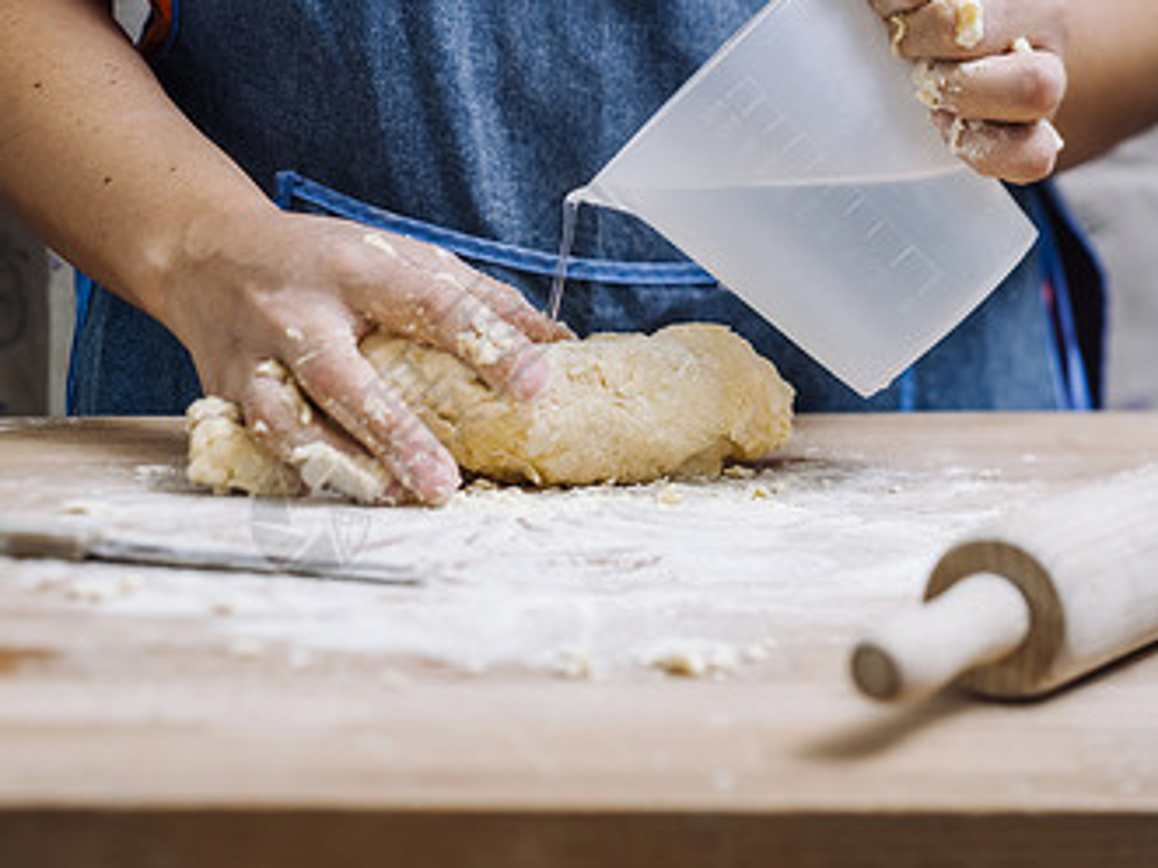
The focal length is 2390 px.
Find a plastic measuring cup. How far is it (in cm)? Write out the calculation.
Position in the image: (820, 187)
Edges: (704, 64), (956, 323)
Span in pixels = √((956 − 704)² + (323 − 64)²) = 361 px
True span ≈ 13.4 cm
Distance = focal length × true span / span in pixels = 2390 × 13.4 / 361 = 88.7 cm
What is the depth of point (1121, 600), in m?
0.69
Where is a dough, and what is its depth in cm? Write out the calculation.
Position in the image: (554, 428)
Edges: (190, 449), (792, 393)
Span in pixels = √((792 − 190)² + (449 − 393)²) = 605 px
True span ≈ 23.2 cm
Distance = focal length × true span / span in pixels = 2390 × 23.2 / 605 = 91.6 cm
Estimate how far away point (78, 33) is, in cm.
98.4
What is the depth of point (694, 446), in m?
0.93
